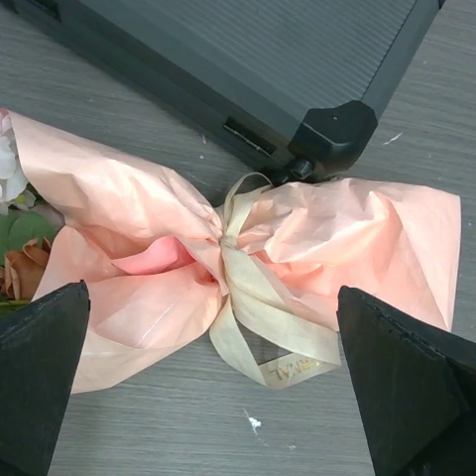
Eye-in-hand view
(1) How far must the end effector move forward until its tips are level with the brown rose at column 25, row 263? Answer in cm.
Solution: About 7.1 cm.
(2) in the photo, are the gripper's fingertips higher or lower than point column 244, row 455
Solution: Higher.
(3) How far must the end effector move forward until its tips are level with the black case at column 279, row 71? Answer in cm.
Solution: About 19.2 cm.
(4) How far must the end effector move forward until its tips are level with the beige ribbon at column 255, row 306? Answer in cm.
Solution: About 6.8 cm.
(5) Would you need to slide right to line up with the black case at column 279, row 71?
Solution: Yes.
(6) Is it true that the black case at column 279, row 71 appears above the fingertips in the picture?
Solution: Yes.
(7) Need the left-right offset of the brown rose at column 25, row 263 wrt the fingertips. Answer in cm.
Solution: Left: 11.2 cm.
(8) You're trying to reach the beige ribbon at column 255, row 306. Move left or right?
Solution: Right.
